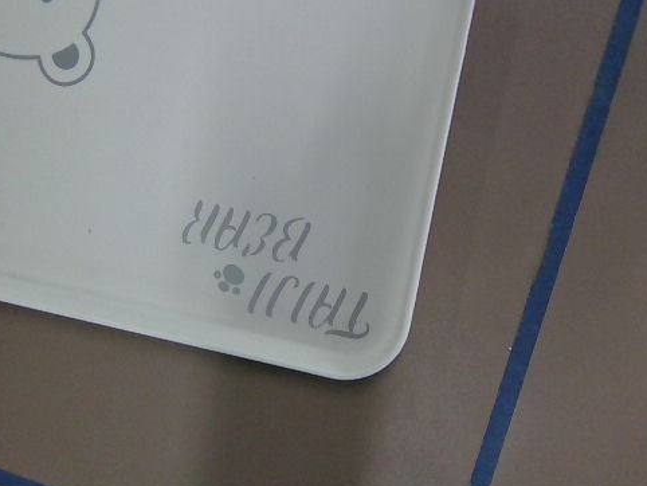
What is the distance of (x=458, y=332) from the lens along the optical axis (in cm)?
30.7

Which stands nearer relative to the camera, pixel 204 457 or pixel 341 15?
pixel 341 15

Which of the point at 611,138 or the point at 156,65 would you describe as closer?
the point at 611,138

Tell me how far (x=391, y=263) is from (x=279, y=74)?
110 millimetres

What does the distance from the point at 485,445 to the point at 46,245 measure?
25.1 cm

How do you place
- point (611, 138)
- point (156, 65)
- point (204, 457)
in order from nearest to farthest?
point (611, 138), point (156, 65), point (204, 457)

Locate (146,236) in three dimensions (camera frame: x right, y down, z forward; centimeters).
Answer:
(-9.2, -0.3, 33.0)

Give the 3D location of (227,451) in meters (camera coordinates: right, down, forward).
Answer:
(-0.050, 0.110, 0.337)

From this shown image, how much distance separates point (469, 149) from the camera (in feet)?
0.971

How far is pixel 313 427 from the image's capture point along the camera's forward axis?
0.327 m

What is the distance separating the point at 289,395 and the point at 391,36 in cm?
18.8

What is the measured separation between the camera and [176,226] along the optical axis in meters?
0.326

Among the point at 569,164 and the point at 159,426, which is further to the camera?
the point at 159,426

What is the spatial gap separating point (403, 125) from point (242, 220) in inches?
3.73

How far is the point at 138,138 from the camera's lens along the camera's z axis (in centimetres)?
32.4

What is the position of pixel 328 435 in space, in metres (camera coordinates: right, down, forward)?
(0.003, 0.099, 0.326)

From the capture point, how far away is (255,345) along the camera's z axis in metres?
0.321

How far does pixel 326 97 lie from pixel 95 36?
0.125 meters

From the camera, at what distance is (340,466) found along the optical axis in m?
0.327

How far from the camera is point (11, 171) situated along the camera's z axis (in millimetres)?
339

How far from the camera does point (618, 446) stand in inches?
11.85

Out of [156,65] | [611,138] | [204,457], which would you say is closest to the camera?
[611,138]

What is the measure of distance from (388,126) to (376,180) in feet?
0.088
